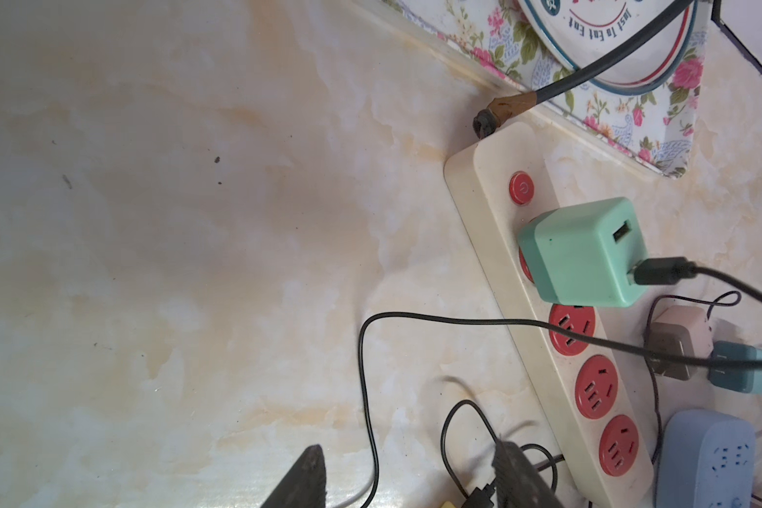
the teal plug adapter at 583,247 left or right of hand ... right
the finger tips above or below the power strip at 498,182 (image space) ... below
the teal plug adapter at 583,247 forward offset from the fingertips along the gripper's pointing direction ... 7.2 centimeters
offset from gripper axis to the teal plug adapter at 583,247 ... 7.8 centimeters to the right, 3.6 centimeters up
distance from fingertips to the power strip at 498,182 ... 13.5 centimeters
